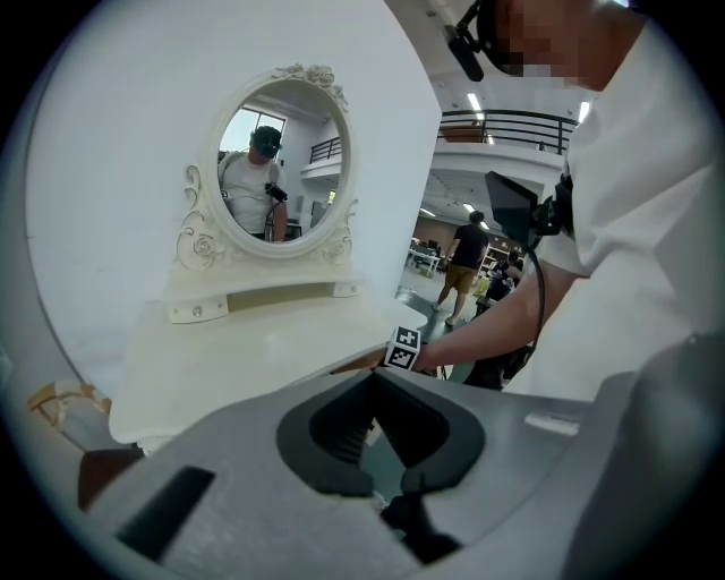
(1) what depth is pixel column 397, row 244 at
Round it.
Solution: It's roughly 42 inches from the lens.
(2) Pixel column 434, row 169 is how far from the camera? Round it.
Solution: I'd estimate 112 inches.
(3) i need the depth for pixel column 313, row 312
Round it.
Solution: 22 inches.
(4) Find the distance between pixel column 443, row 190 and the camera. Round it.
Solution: Around 147 inches.
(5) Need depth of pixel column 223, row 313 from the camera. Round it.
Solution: Depth: 16 inches.
